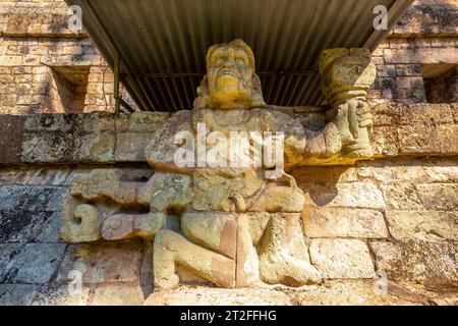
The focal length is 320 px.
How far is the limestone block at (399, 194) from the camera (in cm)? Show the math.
Edge pixels: (381, 185), (423, 207)
True size ≈ 38.3 cm
Apparent size = √((423 − 381)² + (207 − 185)²) = 47 px
Depth = focal length × true size / apparent size = 320 × 38.3 / 47 = 260.8 cm
